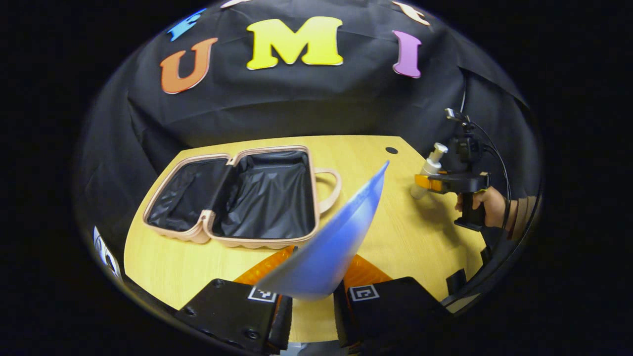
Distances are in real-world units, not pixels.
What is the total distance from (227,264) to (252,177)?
268 millimetres

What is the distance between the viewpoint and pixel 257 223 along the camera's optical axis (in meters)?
0.30

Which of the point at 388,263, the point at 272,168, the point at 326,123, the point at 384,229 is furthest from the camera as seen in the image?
the point at 326,123

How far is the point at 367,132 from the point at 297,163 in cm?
38.1

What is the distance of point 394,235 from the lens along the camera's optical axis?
299mm

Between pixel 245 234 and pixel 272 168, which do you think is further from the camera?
pixel 272 168

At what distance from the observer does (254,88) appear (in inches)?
17.15

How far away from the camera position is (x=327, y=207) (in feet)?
1.00

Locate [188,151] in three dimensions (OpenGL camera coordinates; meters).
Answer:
(-0.601, 0.154, -0.548)

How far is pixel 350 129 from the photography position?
0.62 meters

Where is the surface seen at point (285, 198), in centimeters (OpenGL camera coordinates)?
(-7.2, -5.0, -36.0)

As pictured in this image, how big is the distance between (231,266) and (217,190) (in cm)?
18.6

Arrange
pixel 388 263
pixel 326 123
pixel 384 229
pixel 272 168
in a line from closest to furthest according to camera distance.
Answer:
1. pixel 388 263
2. pixel 384 229
3. pixel 272 168
4. pixel 326 123

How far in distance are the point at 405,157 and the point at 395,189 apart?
0.698 ft

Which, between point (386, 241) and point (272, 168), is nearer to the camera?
point (386, 241)

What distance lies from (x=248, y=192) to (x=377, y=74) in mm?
637

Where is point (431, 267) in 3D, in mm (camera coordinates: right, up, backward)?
(262, -224, -225)

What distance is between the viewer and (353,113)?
56.2 centimetres

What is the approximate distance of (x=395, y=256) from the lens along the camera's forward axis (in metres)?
0.26

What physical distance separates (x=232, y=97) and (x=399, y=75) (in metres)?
0.65

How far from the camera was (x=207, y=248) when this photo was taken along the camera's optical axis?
249 mm

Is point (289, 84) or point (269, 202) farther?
point (289, 84)

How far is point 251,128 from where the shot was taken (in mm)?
550
